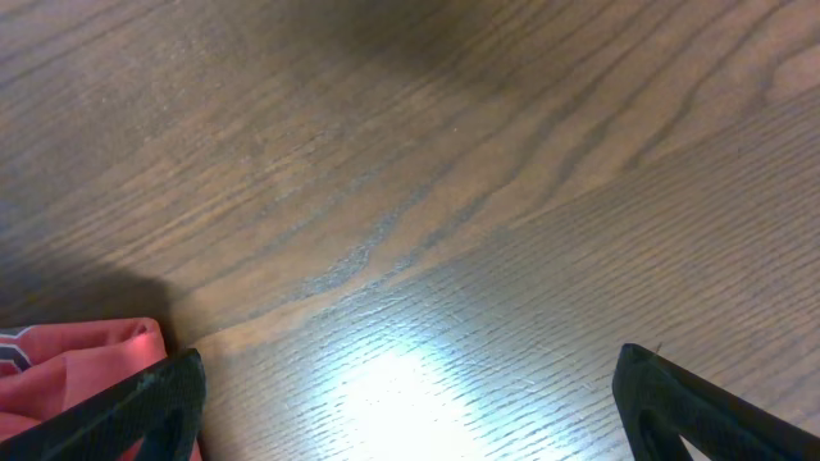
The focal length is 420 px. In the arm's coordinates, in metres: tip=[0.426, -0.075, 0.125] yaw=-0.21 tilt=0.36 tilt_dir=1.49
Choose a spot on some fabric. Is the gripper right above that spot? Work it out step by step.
Fabric: pixel (64, 360)
Where the gripper would land: (419, 276)
Error right in the image ≈ -0.196 m
Error up in the image ≈ -0.048 m
Image right, in the arm's axes = (cos(yaw), sin(yaw)) = (cos(-0.21), sin(-0.21)) = (0.978, -0.208)
Image up, in the arm's axes = (-sin(yaw), cos(yaw)) = (0.208, 0.978)
Move = error right · image right + error up · image up = -0.196 · (0.978, -0.208) + (-0.048) · (0.208, 0.978) = (-0.202, -0.006) m
New position = tip + move = (0.426, -0.075) + (-0.202, -0.006) = (0.224, -0.081) m
Length of the move = √((-0.202)² + (-0.006)²) = 0.202 m
Lined up (within 0.02 m)? 0.202 ≥ 0.02, so no
